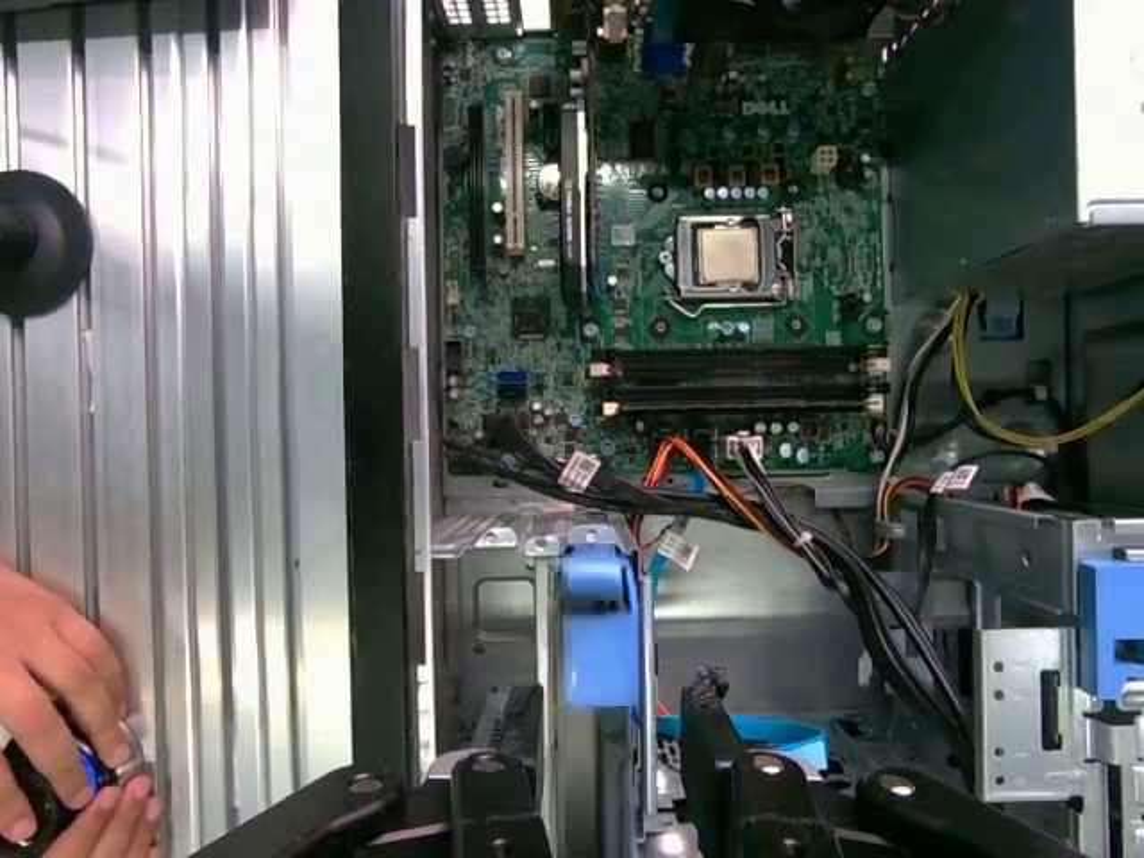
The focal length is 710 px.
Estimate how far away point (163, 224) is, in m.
0.408
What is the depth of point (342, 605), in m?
0.407
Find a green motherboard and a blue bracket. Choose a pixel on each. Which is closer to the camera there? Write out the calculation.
Green motherboard: pixel (748, 143), depth ≈ 39.0 cm
Blue bracket: pixel (597, 576), depth ≈ 23.4 cm
Comparison: 23.4 < 39.0
Closer to the camera: blue bracket
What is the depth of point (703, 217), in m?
0.387
